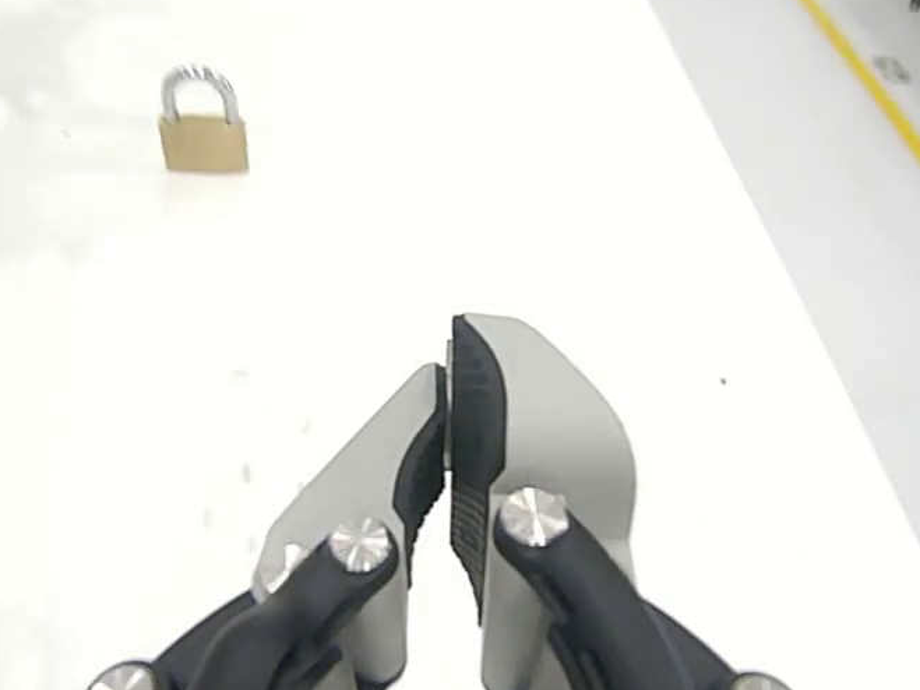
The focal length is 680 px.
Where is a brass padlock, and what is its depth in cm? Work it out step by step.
Position in the image: (198, 144)
Edge pixels: (161, 119), (240, 119)
Size in pixels = 240 - 161 = 79 px
Actual size: about 4.3 cm
Distance = focal length * actual size / size in pixels = 680 * 4.3 / 79 = 37.0 cm
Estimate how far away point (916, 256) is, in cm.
171.5
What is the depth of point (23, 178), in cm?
35.9
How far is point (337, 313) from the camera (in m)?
0.338
